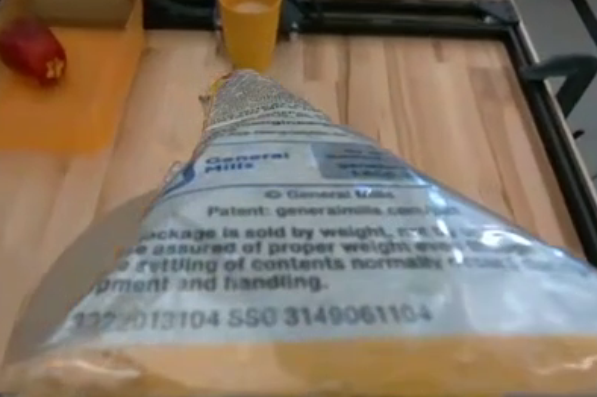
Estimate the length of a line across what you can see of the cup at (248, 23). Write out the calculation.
True span: about 7.0 cm
Endpoints: (221, 23), (278, 23)
Apparent span = 278 - 221 = 57 px
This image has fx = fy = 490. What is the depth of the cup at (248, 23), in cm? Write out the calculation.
Distance = focal length * true span / apparent span = 490 * 7.0 / 57 = 60.2 cm
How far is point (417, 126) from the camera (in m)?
0.62
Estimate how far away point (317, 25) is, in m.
0.73
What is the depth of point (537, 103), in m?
0.63
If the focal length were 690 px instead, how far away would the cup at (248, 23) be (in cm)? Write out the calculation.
Distance = focal length * true span / apparent span = 690 * 7.0 / 57 = 84.7 cm
